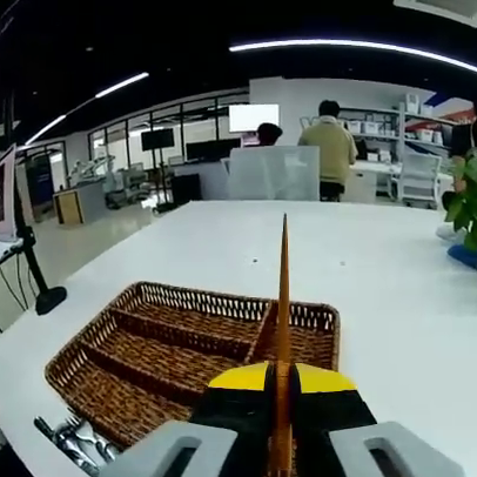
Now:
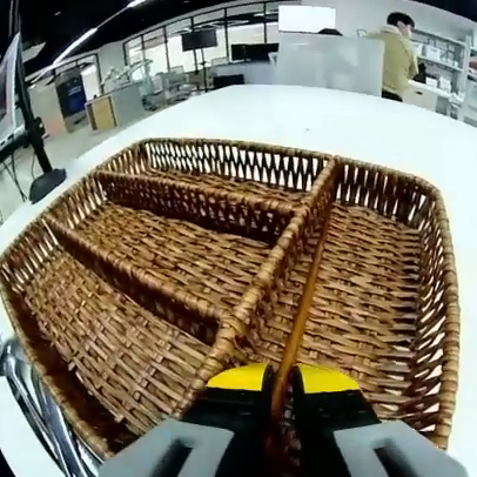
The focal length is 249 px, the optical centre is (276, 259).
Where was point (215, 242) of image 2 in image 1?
[206, 360]
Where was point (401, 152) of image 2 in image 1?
[328, 266]
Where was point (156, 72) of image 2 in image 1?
[118, 168]
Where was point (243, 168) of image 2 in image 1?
[215, 307]
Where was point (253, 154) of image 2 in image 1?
[220, 300]
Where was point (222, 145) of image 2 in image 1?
[199, 293]
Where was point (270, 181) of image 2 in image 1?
[233, 315]
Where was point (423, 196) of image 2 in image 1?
[330, 315]
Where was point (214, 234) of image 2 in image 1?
[204, 355]
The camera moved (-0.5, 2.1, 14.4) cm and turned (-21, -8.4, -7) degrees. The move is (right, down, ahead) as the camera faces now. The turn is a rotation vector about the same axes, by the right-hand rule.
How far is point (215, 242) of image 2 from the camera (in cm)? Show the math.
In image 1: (206, 360)
Lens distortion: too large to triangulate
Estimated depth ≈ 19.6 cm
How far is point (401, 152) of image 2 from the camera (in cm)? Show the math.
In image 1: (328, 266)
Lens distortion: too large to triangulate
Estimated depth ≈ 34.7 cm
